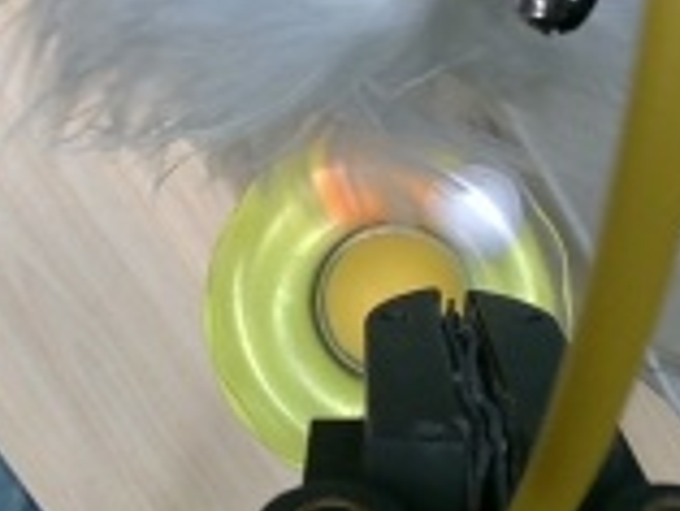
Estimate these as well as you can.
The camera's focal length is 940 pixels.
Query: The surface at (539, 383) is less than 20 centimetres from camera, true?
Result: yes
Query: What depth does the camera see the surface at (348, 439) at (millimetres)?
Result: 95 millimetres
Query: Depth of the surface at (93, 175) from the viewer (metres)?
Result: 0.466 metres
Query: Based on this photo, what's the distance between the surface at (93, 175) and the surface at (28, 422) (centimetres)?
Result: 12.7 centimetres
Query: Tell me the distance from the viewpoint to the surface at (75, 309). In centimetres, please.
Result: 46.8 centimetres
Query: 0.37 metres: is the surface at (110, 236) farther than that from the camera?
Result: yes
